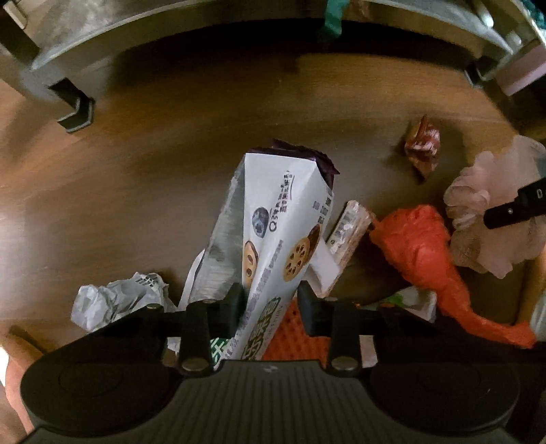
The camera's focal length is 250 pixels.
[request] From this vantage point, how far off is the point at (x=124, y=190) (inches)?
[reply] approximately 8.0 inches
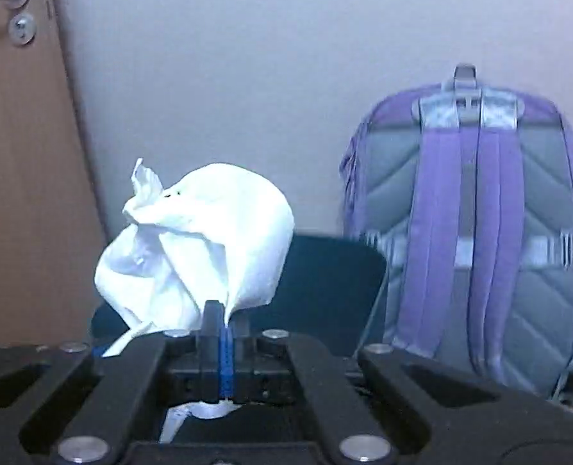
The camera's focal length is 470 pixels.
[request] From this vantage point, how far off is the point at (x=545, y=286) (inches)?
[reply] approximately 20.7 inches
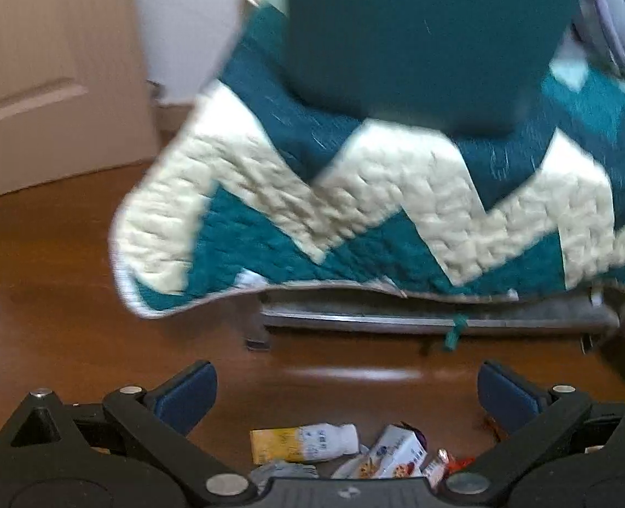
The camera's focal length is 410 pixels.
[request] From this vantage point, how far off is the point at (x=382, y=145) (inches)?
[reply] approximately 10.8 inches
